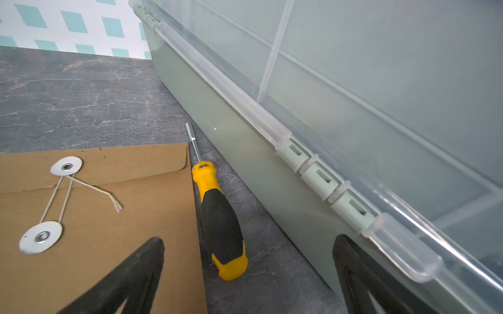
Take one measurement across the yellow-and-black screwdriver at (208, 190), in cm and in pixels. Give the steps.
True size ≈ 19.1 cm
Opposite edges: (186, 123), (237, 277)
Size in the image = √((237 - 186)² + (277 - 123)²) = 162 px
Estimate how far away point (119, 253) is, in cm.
14.7
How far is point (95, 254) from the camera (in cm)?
14.3
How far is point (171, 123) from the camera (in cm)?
25.6
